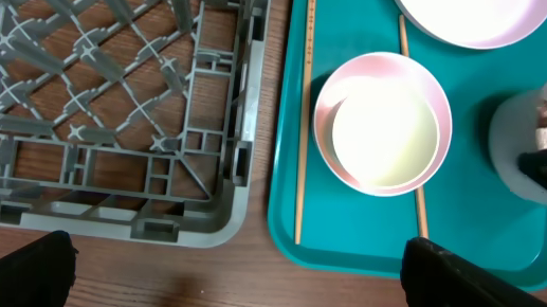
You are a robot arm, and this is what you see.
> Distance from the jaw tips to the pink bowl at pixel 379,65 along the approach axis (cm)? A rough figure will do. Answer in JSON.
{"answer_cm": 21}
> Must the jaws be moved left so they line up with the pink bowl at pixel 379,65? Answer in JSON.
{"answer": false}
